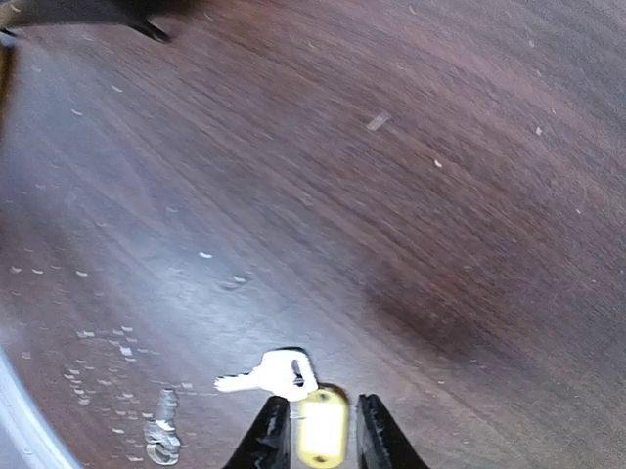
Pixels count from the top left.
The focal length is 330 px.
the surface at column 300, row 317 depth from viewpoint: 14 cm
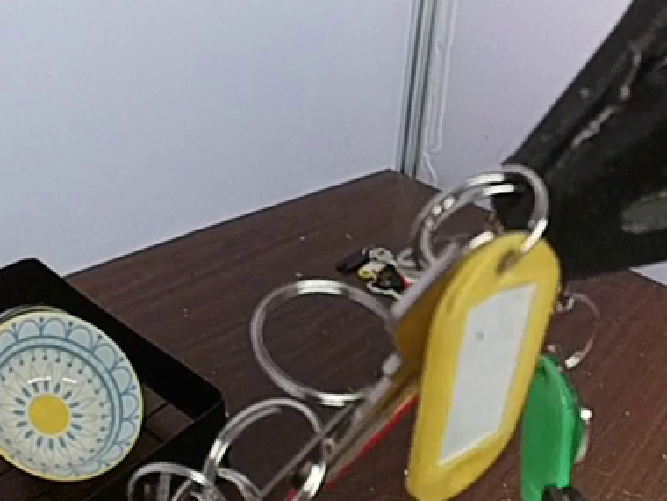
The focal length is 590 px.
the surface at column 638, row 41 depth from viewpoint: 7 cm
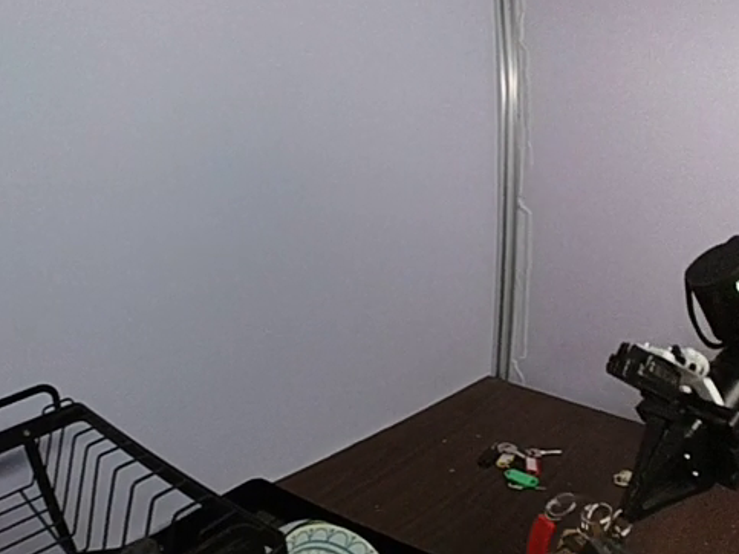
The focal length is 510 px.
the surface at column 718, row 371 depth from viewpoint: 33 cm
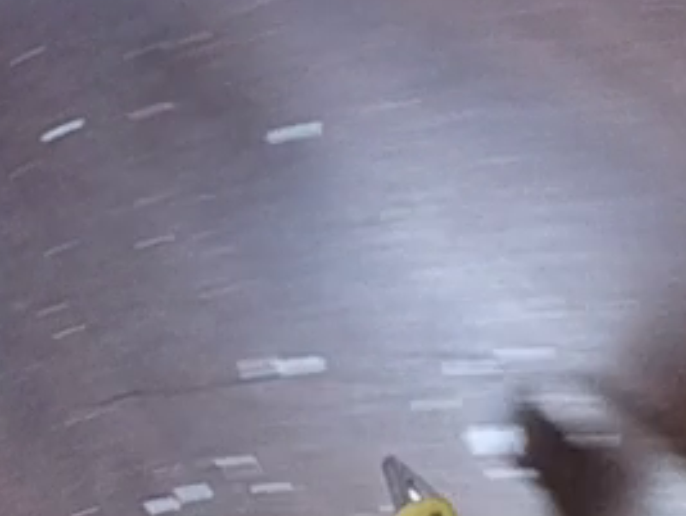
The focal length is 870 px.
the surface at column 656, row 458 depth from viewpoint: 12 cm
